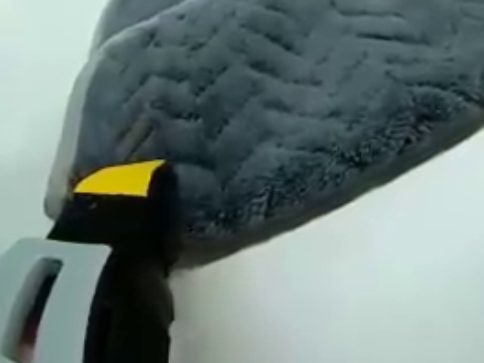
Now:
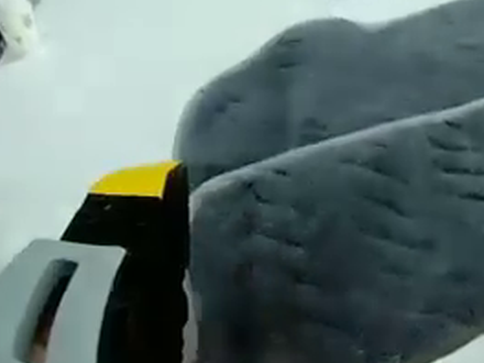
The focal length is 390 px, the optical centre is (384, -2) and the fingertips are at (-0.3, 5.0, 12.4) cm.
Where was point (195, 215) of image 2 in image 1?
[98, 70]
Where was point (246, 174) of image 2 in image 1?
[148, 24]
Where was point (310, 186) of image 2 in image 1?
[202, 24]
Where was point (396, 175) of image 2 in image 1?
[290, 12]
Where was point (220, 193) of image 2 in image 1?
[123, 45]
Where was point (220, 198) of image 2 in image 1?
[122, 50]
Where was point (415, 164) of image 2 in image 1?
[311, 4]
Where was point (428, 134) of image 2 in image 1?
out of view
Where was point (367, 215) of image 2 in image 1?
[257, 49]
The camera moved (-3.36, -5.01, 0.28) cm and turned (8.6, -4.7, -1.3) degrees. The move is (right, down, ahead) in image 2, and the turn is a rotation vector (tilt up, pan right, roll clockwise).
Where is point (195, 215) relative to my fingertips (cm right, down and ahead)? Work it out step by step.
In image 1: (98, 70)
Lens distortion: too large to triangulate
Estimated depth ≈ 15.0 cm
Right of the camera ≈ -9.1 cm
Down from the camera ≈ 10.4 cm
From the fingertips = (right, down, depth) - fingertips = (-9.1, 10.4, 15.0) - (-0.3, 5.0, 12.4) = (-8.8, 5.4, 2.6) cm
Would closing now pinch that exact spot? no
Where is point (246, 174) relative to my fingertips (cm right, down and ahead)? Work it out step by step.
In image 1: (148, 24)
Lens distortion: too large to triangulate
Estimated depth ≈ 16.7 cm
Right of the camera ≈ -6.7 cm
Down from the camera ≈ 8.5 cm
From the fingertips = (right, down, depth) - fingertips = (-6.7, 8.5, 16.7) - (-0.3, 5.0, 12.4) = (-6.4, 3.5, 4.3) cm
Would closing now pinch that exact spot? no
